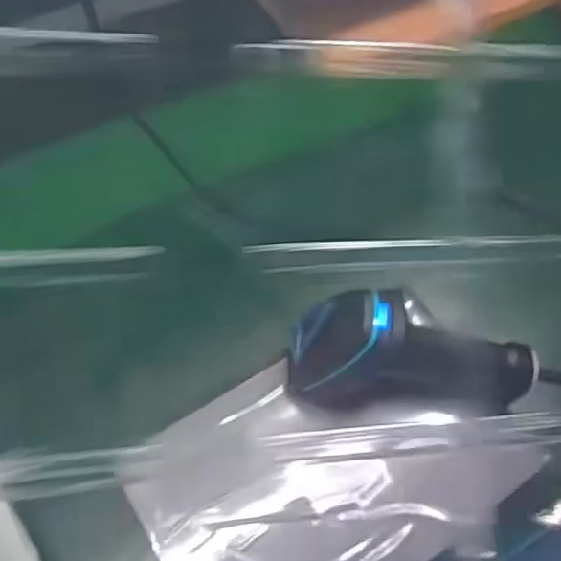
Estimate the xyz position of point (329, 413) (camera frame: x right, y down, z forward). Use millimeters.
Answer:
(36, 97, 444)

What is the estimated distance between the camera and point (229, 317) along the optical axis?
1.869 ft

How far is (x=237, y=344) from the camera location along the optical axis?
1.888 feet

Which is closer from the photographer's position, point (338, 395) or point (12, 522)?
point (12, 522)

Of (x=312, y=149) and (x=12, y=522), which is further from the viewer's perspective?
(x=312, y=149)

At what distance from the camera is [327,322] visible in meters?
0.393

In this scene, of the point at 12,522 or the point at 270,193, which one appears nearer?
the point at 12,522

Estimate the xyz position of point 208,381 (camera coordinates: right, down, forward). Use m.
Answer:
(-0.068, 0.095, 0.568)

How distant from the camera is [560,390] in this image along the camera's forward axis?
43.5 centimetres

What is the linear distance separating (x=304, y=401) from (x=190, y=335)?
0.157 m

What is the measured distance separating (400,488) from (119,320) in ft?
0.890

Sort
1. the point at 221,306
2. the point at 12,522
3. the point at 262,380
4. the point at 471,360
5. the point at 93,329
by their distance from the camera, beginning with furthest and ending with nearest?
1. the point at 221,306
2. the point at 93,329
3. the point at 262,380
4. the point at 471,360
5. the point at 12,522

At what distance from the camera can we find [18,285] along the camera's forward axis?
1.532 ft

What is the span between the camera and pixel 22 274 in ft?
1.560

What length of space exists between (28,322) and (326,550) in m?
0.281

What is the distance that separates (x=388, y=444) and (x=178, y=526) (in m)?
0.152

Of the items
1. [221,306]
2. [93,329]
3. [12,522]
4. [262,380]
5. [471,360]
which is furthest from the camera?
[221,306]

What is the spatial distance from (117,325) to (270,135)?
0.711 ft

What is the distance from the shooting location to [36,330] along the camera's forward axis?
0.481m

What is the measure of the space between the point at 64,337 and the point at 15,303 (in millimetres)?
50

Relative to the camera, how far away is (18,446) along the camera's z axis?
18.61 inches

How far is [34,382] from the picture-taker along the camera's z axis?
0.481 m

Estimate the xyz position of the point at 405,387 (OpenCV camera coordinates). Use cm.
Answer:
(9.0, 7.7, 43.7)
